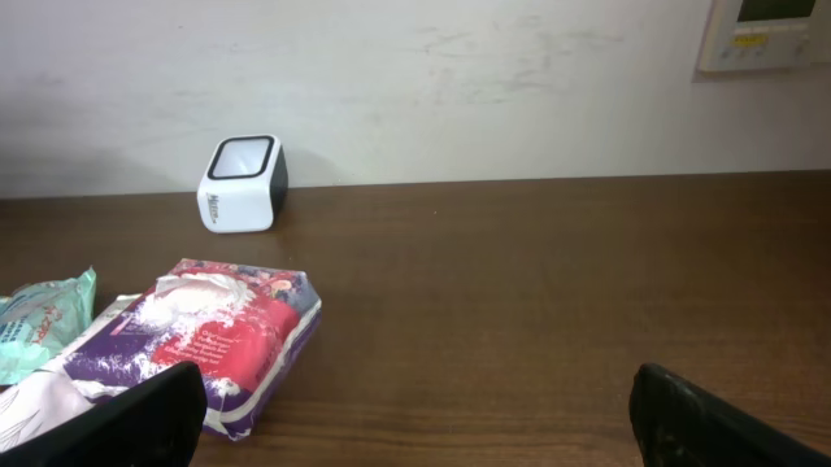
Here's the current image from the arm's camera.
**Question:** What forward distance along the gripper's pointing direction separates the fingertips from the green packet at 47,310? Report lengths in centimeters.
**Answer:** Roughly 20.8cm.

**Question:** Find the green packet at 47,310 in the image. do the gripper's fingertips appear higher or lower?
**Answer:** In the image, the gripper's fingertips appear lower than the green packet at 47,310.

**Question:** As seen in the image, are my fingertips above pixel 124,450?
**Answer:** Yes.

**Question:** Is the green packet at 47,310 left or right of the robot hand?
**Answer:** The answer is left.

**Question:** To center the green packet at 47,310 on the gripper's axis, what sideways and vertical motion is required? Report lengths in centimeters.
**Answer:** The gripper should go 29.7cm left and 12.8cm down.

